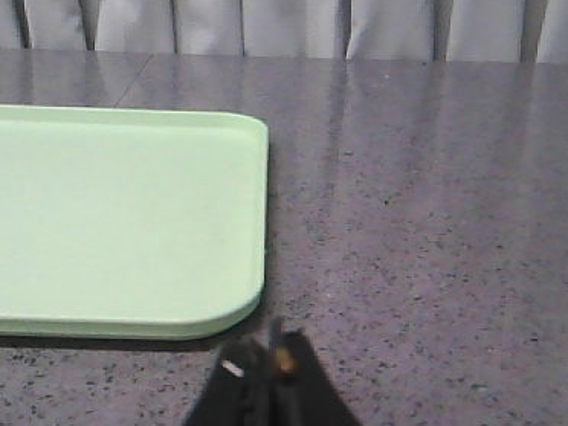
Q: Point (x=423, y=164) — depth, in inches?
A: 18.9
Q: What is the depth value of point (x=113, y=48), in inches?
A: 29.4
Q: Estimate depth: point (x=532, y=167). I need it in inches.
A: 19.0
